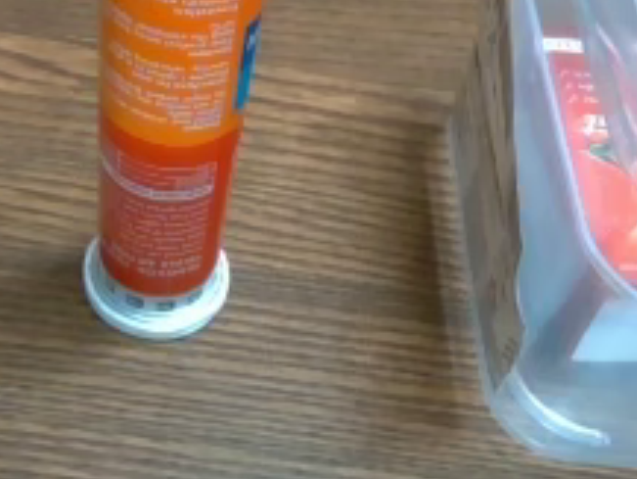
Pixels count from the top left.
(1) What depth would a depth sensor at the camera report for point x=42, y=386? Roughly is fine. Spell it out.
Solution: Twenty-one centimetres.
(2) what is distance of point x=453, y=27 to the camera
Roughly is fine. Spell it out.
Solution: Thirty-one centimetres.
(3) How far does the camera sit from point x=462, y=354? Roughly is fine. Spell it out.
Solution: Twenty-three centimetres.
